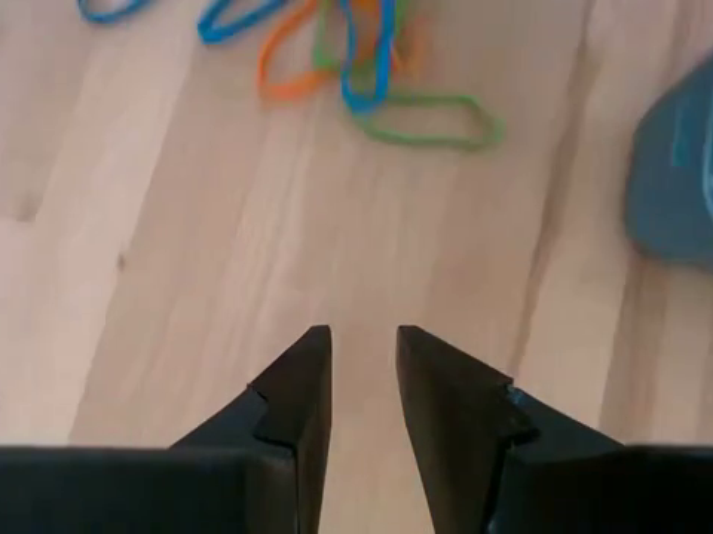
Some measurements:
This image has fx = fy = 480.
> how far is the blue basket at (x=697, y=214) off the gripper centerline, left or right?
Maybe 13.4 cm to the right.
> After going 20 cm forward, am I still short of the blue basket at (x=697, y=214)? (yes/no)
No
